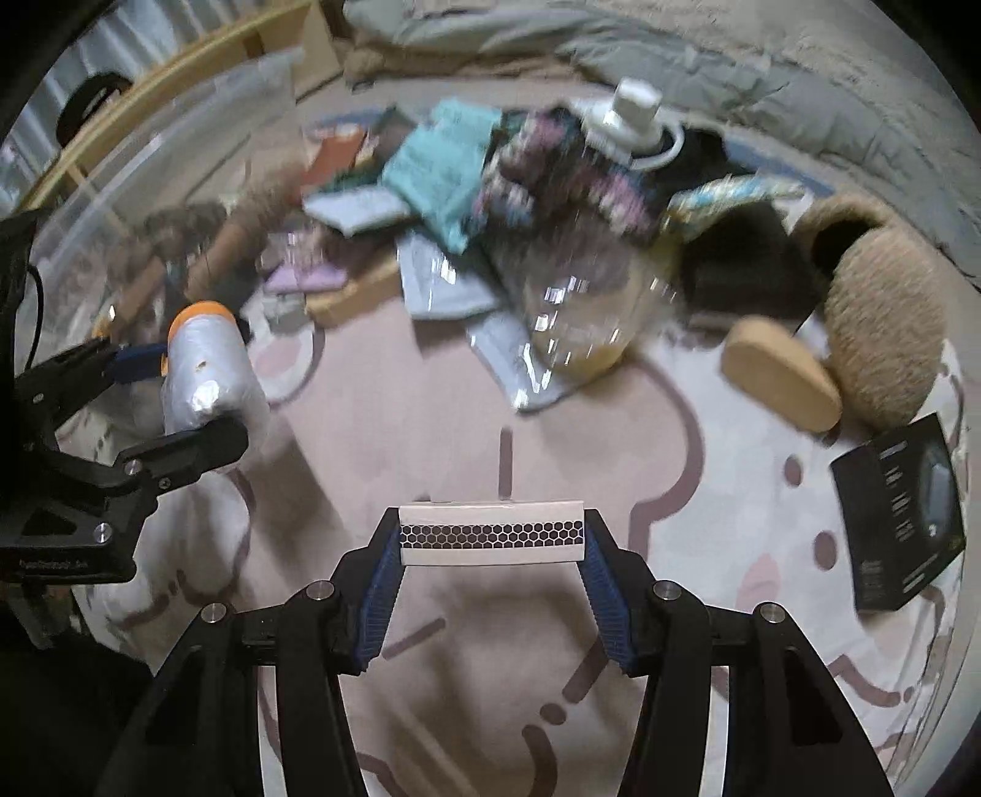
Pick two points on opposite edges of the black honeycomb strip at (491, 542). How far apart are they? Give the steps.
Real span ≈ 1.9 cm
Edge pixels: (490, 503), (493, 565)
Span in pixels = √((493 - 490)² + (565 - 503)²) = 62 px
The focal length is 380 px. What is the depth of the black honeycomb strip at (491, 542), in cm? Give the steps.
Distance = focal length · real span / span in pixels = 380 · 1.9 / 62 = 11.6 cm
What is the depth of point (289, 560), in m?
0.188
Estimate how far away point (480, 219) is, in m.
0.196
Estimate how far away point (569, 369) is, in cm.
21.1
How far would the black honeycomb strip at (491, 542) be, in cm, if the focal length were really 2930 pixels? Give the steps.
Distance = focal length · real span / span in pixels = 2930 · 1.9 / 62 = 89.8 cm
